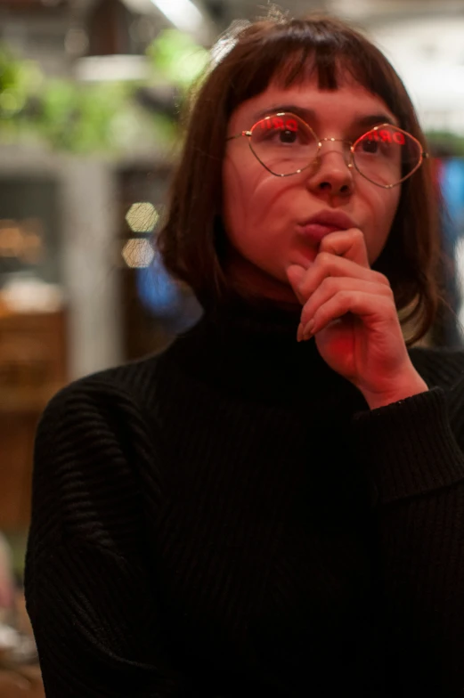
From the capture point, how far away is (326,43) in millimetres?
1029

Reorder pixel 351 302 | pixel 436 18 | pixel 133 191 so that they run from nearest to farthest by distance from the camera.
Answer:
pixel 351 302 < pixel 133 191 < pixel 436 18

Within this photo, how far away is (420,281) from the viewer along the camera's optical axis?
44.9 inches

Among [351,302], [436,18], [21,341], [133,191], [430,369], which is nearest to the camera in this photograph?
[351,302]

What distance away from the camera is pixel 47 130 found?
4.91 meters

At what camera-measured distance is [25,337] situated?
19.2ft

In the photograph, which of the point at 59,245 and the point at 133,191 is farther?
the point at 59,245

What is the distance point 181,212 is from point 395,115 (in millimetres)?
303

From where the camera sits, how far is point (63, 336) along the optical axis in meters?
6.20

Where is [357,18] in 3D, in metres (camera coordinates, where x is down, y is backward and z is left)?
(-1.72, -4.47, -0.65)

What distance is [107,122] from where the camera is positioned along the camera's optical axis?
5.06 meters

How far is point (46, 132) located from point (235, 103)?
13.5 ft

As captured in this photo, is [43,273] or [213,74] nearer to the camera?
[213,74]

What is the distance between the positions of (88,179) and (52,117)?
5.89 ft

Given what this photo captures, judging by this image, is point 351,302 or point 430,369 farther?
point 430,369

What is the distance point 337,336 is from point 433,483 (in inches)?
8.0

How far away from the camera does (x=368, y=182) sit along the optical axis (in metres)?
1.02

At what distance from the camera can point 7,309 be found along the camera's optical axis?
582 centimetres

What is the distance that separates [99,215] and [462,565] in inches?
239

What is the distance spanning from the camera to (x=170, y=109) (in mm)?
5641

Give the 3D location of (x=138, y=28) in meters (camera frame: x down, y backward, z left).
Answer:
(-1.76, -4.73, 0.51)

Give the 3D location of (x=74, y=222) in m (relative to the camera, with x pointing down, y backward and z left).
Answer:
(-0.98, -6.62, 1.21)

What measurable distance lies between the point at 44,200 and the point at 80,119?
161cm
